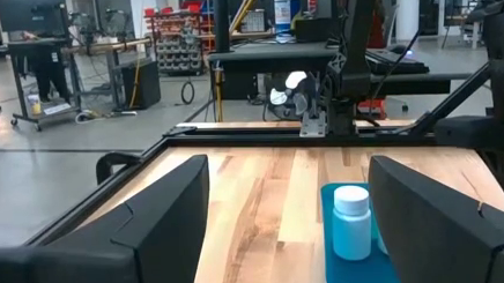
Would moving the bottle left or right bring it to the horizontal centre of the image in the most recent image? Left
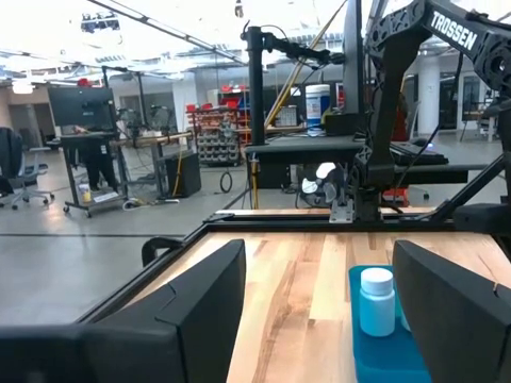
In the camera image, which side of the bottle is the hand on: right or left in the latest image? Left
